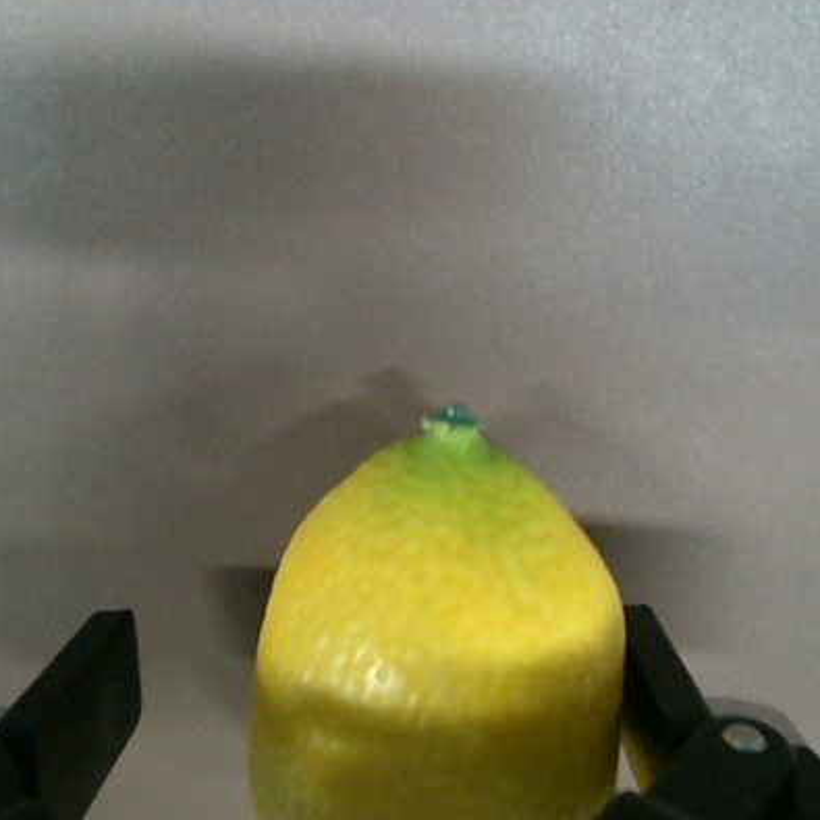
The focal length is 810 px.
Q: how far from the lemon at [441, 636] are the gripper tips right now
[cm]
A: 6.0 centimetres
